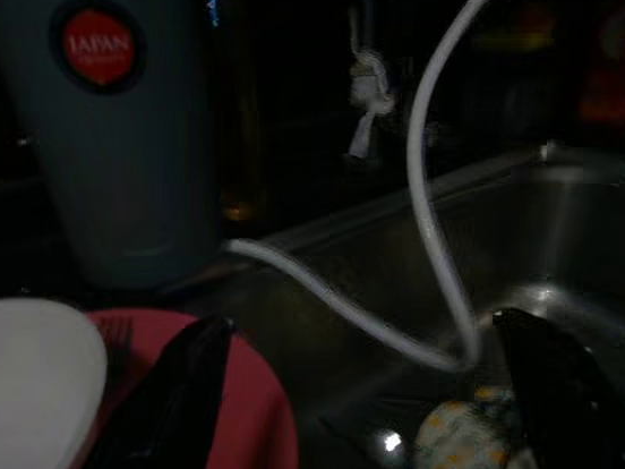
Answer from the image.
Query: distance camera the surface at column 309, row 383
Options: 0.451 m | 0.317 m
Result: 0.451 m
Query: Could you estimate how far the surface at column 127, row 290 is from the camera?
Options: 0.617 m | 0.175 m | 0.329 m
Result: 0.329 m
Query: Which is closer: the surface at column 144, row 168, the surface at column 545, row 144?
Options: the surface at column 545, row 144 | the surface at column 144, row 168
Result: the surface at column 144, row 168
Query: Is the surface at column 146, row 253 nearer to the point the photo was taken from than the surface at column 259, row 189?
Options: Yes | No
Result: Yes
